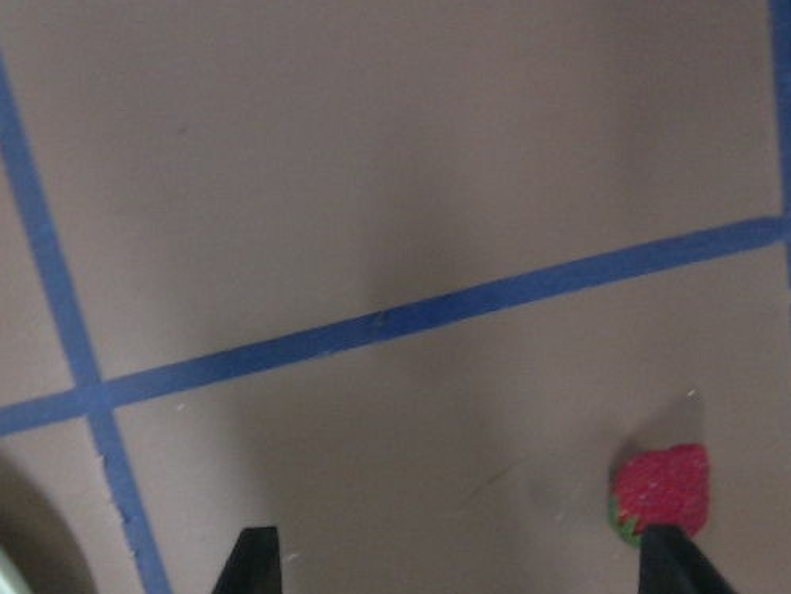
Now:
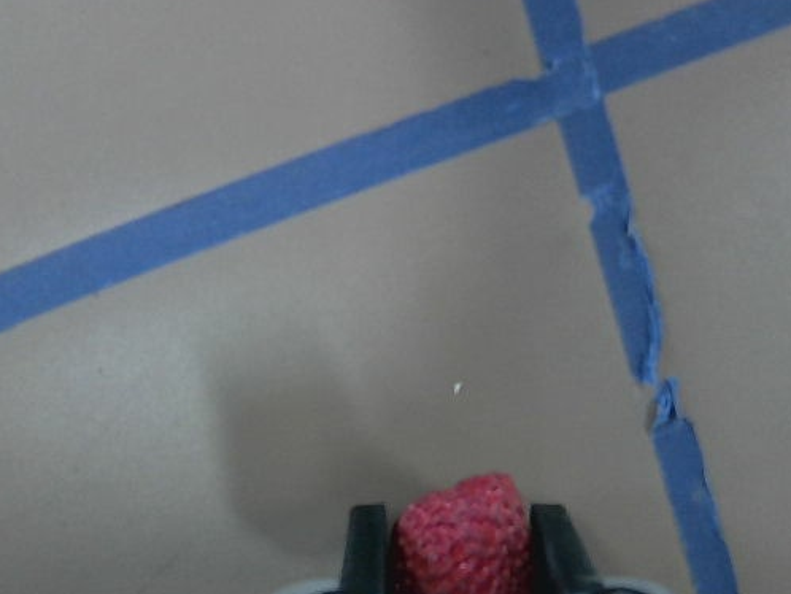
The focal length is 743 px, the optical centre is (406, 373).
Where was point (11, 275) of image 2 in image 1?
[454, 294]
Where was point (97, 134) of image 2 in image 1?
[521, 221]
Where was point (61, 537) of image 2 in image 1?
[443, 449]
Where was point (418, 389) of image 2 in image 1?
[669, 390]
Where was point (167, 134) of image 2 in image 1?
[560, 225]
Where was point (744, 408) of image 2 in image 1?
out of view
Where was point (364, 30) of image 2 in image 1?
[684, 180]
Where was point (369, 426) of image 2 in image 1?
[636, 408]
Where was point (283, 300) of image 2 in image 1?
[603, 328]
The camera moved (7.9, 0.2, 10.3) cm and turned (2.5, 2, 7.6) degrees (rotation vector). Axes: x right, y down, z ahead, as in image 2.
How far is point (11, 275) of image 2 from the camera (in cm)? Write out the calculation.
In image 1: (454, 294)
Lens distortion: small
Without the rotation = (454, 294) rotated by (-2.5, -2, -7.6) degrees = (419, 323)
Shift in x = 419 - 11 = 408 px
Pixels from centre = 419 - 406 = 13 px
Depth = (focal length * move right - pixels from centre * move ahead) / shift = (743 * 7.9 - 13 * 10.3) / 408 = (5869.7 - 133.9) / 408 = 5735.8 / 408 = 14.1 cm
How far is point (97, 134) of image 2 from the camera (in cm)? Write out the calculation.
In image 1: (521, 221)
Lens distortion: small
Without the rotation = (521, 221) rotated by (-2.5, -2, -7.6) degrees = (475, 243)
Shift in x = 475 - 97 = 378 px
Pixels from centre = 475 - 406 = 69 px
Depth = (focal length * move right - pixels from centre * move ahead) / shift = (743 * 7.9 - 69 * 10.3) / 378 = (5869.7 - 710.7) / 378 = 5159 / 378 = 13.6 cm
